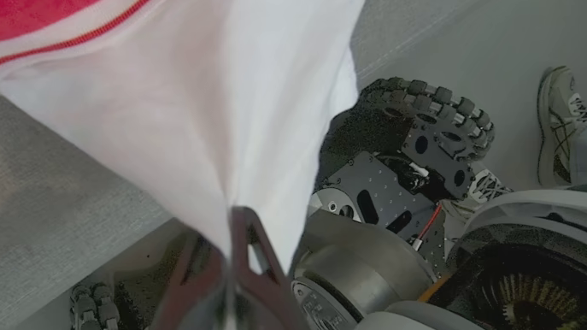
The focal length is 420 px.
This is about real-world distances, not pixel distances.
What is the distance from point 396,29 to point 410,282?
0.229 meters

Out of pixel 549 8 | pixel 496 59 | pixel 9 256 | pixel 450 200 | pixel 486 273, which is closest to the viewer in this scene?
pixel 9 256

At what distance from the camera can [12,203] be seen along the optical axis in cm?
16.1

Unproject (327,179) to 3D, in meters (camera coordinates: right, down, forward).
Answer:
(0.040, 0.018, 0.530)

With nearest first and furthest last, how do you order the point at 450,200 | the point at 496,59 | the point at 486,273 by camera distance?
the point at 486,273
the point at 450,200
the point at 496,59

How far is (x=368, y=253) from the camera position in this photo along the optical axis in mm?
408

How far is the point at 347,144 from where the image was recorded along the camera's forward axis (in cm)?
58.4

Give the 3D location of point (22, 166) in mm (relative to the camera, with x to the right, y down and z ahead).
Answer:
(-113, 0, 161)

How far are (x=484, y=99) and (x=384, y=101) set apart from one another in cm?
32.1

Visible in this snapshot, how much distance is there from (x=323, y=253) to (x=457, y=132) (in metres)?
0.282

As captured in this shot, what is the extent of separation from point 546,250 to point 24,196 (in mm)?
310

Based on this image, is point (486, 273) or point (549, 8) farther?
point (549, 8)

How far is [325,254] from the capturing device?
41.4 cm

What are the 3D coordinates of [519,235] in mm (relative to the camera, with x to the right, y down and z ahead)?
(157, 50, 310)

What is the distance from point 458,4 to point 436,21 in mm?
30

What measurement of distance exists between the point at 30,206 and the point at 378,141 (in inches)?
18.77

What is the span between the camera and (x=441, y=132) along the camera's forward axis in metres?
0.581

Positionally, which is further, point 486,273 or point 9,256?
point 486,273

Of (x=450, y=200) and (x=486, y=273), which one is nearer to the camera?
(x=486, y=273)

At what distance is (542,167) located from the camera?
1011 millimetres

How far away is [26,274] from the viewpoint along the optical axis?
0.171m

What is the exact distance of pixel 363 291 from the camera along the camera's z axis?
0.383 m

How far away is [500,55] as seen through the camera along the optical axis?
814 mm
